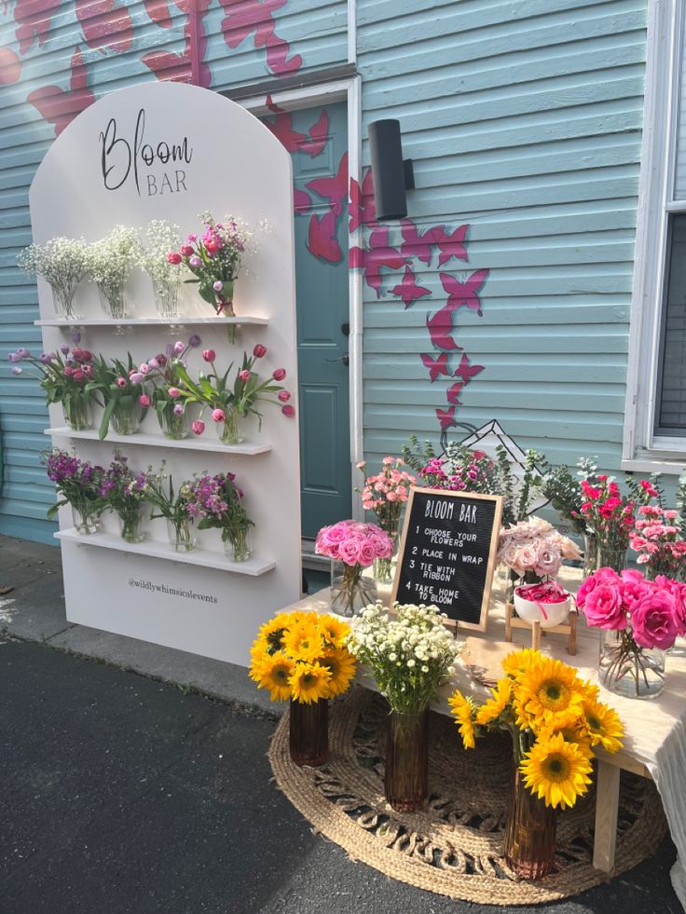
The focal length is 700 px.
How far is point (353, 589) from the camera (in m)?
2.625
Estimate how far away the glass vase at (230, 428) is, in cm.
301.4
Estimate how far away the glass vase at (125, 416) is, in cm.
330.5
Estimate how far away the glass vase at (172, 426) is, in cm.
314.5
